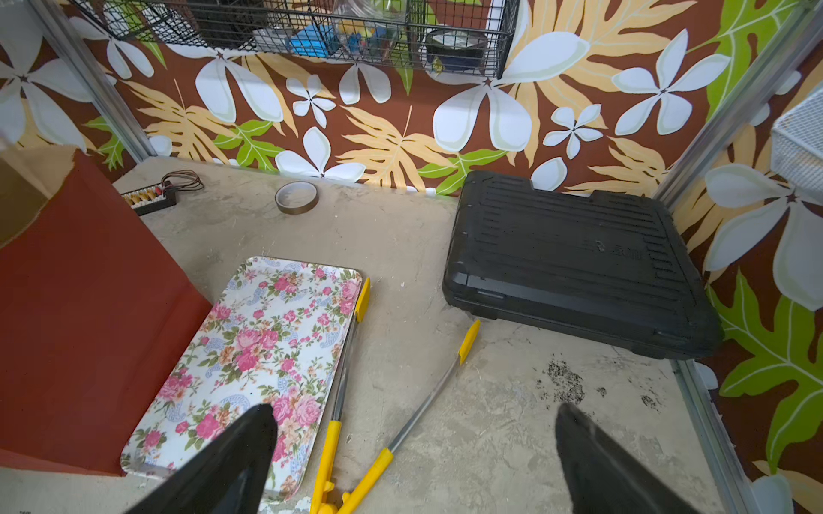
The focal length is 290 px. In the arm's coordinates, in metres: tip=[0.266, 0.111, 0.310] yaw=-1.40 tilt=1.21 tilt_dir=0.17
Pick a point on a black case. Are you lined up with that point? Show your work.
Black case: at (575, 263)
Going straight down, the gripper lands at: (407, 504)
Error right in the picture: about 0.247 m
Error up in the picture: about 0.259 m
Picture right, in the arm's axes = (cos(yaw), sin(yaw)) = (cos(-1.40), sin(-1.40)) = (0.170, -0.985)
Picture up, in the arm's axes = (-sin(yaw), cos(yaw)) = (0.985, 0.170)
Move = error right * picture right + error up * picture up = 0.247 * (0.170, -0.985) + 0.259 * (0.985, 0.170) = (0.297, -0.199) m
New position = tip + move = (0.266, 0.111) + (0.297, -0.199) = (0.563, -0.088) m
Distance to move = sqrt(0.297^2 + (-0.199)^2) = 0.358 m
Lined up (within 0.02 m)? 0.358 >= 0.02, so no
